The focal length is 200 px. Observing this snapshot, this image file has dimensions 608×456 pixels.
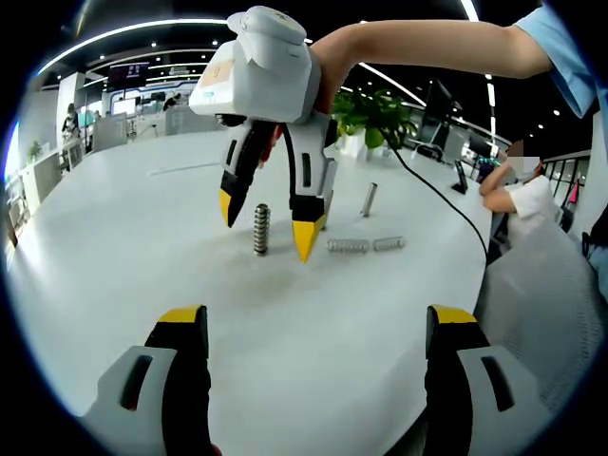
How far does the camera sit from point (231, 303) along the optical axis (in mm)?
156

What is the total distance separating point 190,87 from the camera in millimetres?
3990

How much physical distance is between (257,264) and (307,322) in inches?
3.24

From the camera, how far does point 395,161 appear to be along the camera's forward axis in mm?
901

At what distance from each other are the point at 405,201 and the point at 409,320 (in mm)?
333

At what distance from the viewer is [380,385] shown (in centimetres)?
10.9

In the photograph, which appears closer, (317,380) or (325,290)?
(317,380)

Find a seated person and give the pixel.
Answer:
(522, 203)

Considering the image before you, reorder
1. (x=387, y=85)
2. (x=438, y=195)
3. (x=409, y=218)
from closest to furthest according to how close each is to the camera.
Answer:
(x=409, y=218)
(x=438, y=195)
(x=387, y=85)

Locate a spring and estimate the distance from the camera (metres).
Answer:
(261, 229), 0.199 metres

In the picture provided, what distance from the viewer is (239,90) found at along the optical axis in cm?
8.6

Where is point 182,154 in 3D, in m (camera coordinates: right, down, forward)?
(-0.402, -0.210, 0.507)

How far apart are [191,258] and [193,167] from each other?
327mm

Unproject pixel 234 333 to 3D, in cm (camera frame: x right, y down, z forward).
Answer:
(-6.2, 8.8, 13.3)

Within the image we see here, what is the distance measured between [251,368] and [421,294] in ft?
0.626

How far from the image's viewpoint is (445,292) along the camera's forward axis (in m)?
0.204

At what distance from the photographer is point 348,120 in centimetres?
66.0

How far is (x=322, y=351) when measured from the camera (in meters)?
0.133

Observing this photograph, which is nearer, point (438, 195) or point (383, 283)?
point (383, 283)
